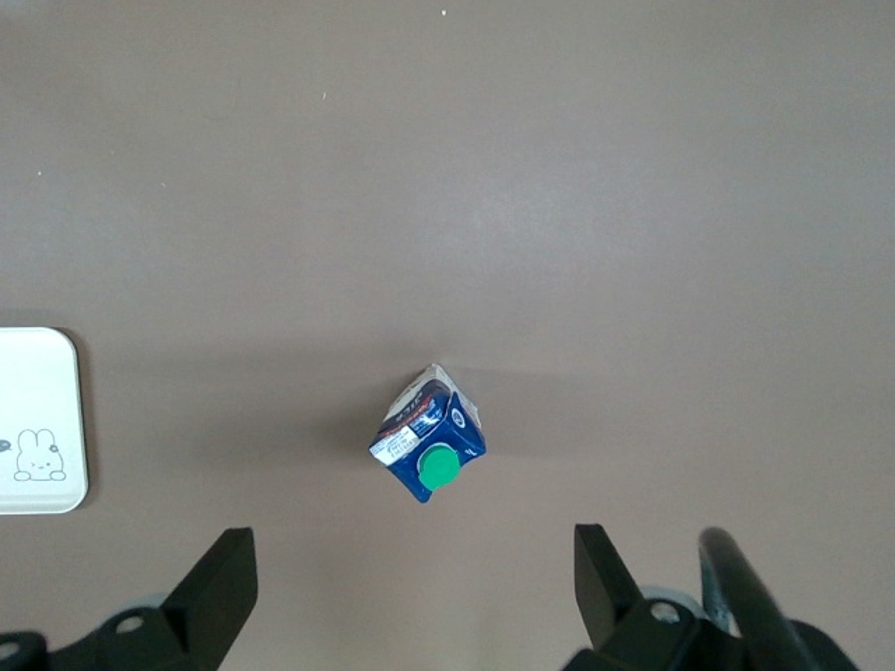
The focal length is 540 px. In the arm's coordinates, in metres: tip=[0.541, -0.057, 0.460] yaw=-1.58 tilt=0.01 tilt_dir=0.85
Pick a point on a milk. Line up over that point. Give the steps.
Milk: at (427, 450)
Going straight down, the gripper lands at: (440, 344)
Offset right in the image ≈ -0.008 m
Offset up in the image ≈ -0.062 m
Image right, in the arm's axes = (cos(yaw), sin(yaw)) = (cos(-1.58), sin(-1.58)) = (-0.009, -1.000)
Image up, in the arm's axes = (-sin(yaw), cos(yaw)) = (1.000, -0.009)
Move = offset right × image right + offset up × image up = -0.008 × (-0.009, -1.000) + (-0.062) × (1.000, -0.009) = (-0.062, 0.009) m
Target = tip + move = (0.541, -0.057) + (-0.062, 0.009) = (0.479, -0.048) m
Distance to move = √((-0.062)² + 0.009²) = 0.063 m
Lined up before the move (within 0.02 m)? 0.063 ≥ 0.02, so no
